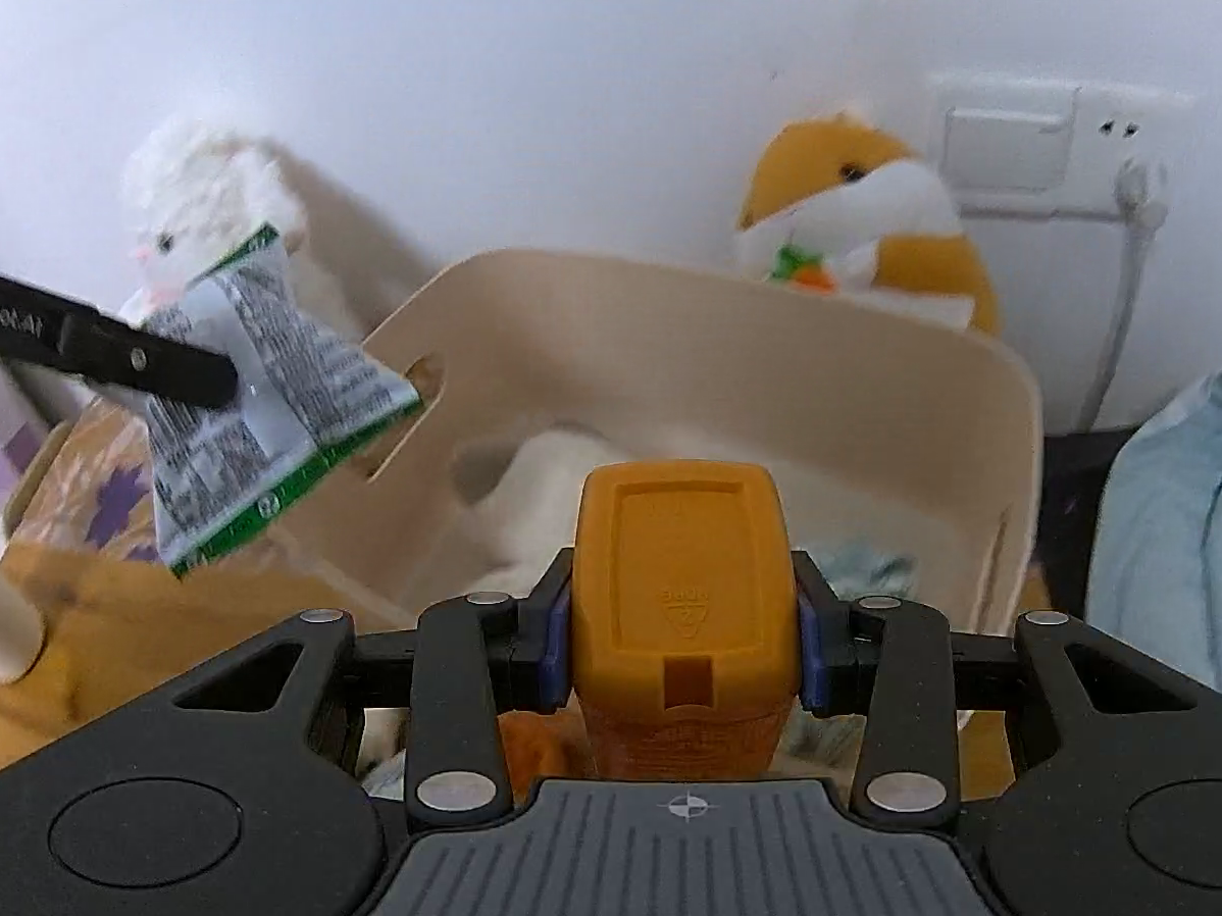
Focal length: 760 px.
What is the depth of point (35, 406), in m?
0.576
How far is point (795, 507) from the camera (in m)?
0.390
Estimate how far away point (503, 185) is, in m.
0.442
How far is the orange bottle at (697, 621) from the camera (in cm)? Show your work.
Physical size ≈ 3.3 cm
Opposite edges: (571, 621), (798, 621)
Size in pixels = 798 - 571 = 227 px
Distance from the camera = focal length · physical size / size in pixels = 760 · 3.3 / 227 = 11.0 cm
